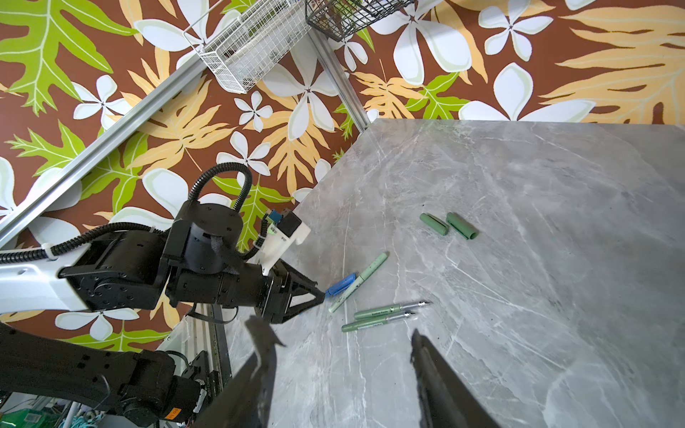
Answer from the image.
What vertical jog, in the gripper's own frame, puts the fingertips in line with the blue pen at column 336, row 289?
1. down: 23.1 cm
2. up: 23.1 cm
1
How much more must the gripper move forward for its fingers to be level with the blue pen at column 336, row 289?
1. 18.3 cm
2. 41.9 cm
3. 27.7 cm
3
